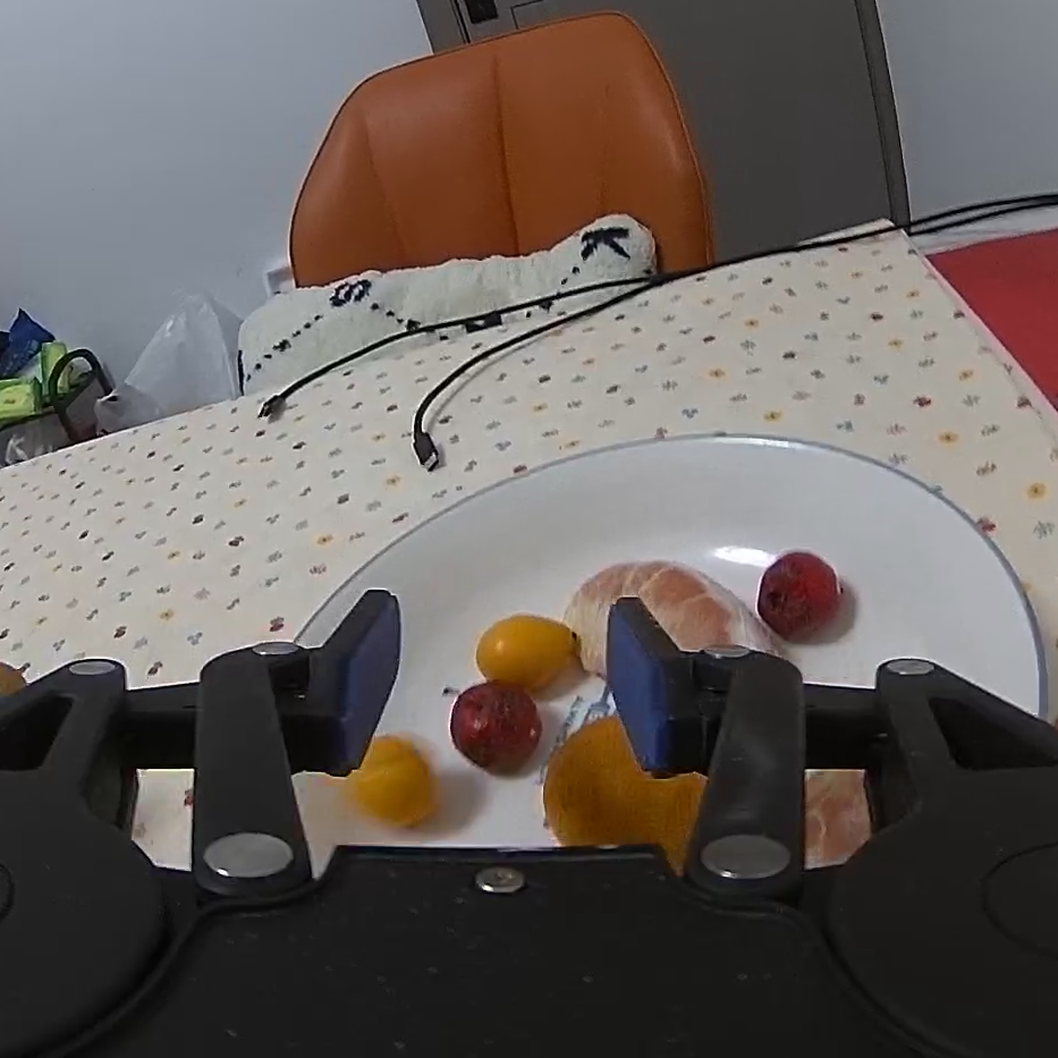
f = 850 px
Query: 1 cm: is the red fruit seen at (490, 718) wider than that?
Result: yes
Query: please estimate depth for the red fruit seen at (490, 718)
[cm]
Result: approximately 21.6 cm
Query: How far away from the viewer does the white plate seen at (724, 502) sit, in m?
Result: approximately 0.268 m
